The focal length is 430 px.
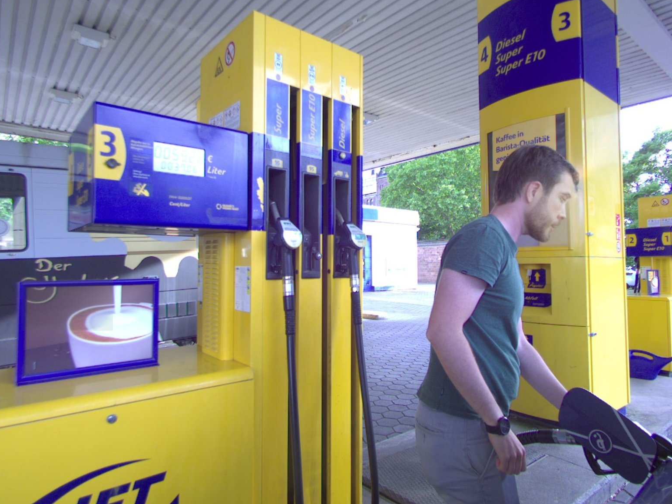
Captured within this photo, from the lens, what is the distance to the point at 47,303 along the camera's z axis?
4.45 metres

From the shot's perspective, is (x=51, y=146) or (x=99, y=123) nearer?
(x=99, y=123)

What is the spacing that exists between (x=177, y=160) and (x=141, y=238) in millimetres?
4095

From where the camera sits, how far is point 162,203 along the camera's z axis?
55.6 inches

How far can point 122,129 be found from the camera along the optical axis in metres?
1.36

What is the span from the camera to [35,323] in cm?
437

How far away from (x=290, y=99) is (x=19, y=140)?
4373mm

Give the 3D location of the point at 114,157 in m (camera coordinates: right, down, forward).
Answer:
(-0.63, -0.26, 1.23)

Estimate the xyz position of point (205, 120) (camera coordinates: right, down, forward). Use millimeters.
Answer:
(-454, -445, 1502)

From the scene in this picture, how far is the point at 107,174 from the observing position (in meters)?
1.31

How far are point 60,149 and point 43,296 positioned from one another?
5.02 ft

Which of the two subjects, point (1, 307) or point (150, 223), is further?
point (1, 307)

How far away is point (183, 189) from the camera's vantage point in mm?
1266

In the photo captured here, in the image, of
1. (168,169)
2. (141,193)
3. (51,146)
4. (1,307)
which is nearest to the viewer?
(141,193)

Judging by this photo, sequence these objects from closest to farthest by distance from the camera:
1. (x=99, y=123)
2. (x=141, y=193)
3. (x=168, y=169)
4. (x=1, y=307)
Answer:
1. (x=141, y=193)
2. (x=99, y=123)
3. (x=168, y=169)
4. (x=1, y=307)

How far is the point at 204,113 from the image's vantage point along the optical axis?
1.36 m

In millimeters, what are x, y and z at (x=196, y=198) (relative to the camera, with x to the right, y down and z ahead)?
(-411, -154, 1274)

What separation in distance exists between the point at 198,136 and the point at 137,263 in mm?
3778

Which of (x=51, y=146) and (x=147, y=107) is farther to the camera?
(x=51, y=146)

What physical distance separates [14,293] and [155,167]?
411 centimetres

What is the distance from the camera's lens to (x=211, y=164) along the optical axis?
1.36m

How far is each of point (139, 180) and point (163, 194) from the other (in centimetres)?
29

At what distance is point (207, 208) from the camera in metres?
1.31
